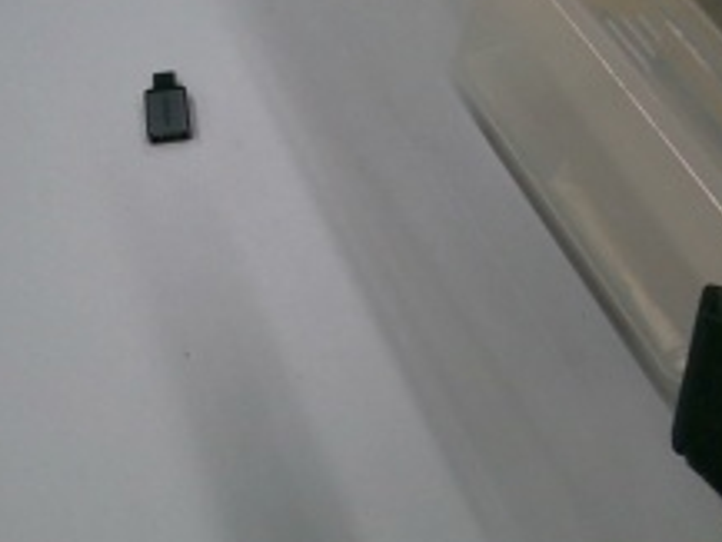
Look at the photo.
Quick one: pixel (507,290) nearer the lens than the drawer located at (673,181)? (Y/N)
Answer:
N.
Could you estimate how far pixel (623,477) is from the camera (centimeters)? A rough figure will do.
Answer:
21 cm.
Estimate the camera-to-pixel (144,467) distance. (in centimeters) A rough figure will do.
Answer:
19 cm.
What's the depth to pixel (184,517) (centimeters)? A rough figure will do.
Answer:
19 cm.
